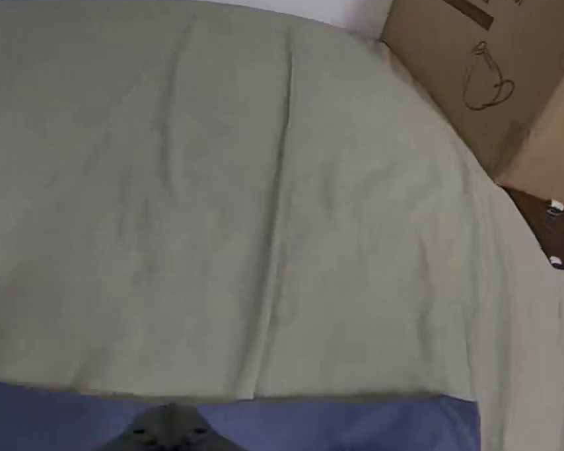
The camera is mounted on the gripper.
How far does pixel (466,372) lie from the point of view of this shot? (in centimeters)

About 31.1 centimeters.

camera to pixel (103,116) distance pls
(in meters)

About 0.392 meters.

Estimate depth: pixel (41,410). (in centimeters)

About 17.8 centimeters.

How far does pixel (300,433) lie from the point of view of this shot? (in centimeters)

About 22.7 centimeters.

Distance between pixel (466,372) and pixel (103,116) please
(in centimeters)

About 46.5 centimeters.

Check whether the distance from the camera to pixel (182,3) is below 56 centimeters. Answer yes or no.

No.

